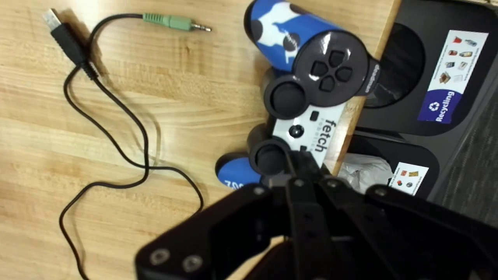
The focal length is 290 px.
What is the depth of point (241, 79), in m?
0.230
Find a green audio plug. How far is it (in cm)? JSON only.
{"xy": [177, 23], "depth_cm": 20.9}
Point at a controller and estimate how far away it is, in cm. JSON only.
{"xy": [299, 130], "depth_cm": 20.2}
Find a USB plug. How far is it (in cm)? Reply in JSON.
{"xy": [71, 46], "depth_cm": 22.3}
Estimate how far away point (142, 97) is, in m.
0.248
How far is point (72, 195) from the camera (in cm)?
30.8
